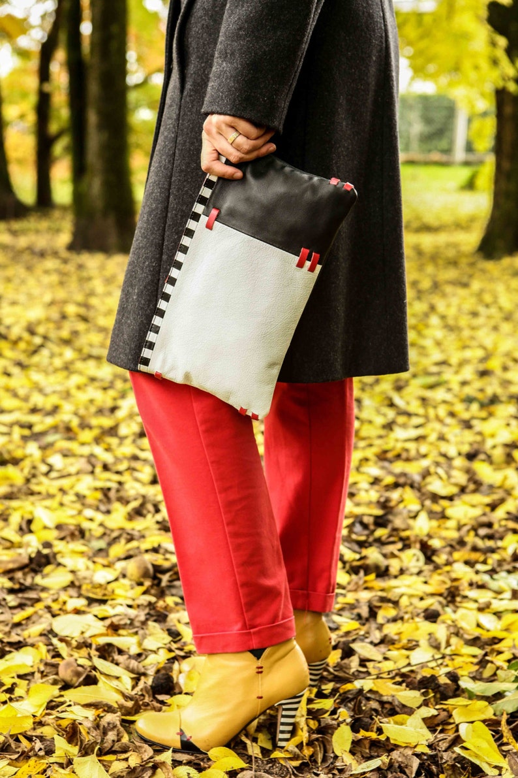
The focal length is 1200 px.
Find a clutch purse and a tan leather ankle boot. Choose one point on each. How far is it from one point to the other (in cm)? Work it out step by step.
Clutch purse: at (243, 280), depth ~ 154.0 cm
Tan leather ankle boot: at (233, 699), depth ~ 168.3 cm
Difference in the image plane ~ 57.5 cm
Depth difference = 168.3 - 154.0 = 14.3 cm
Straight-line distance = sqrt(difference in the image plane**2 + depth difference**2) = sqrt(57.5**2 + 14.3**2) = 59.3 cm
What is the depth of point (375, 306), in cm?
181.2
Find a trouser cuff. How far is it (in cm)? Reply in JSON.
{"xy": [244, 638], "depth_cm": 166.1}
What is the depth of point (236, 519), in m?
1.65
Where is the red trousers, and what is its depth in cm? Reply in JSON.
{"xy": [251, 504], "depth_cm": 165.6}
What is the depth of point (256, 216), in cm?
153.5
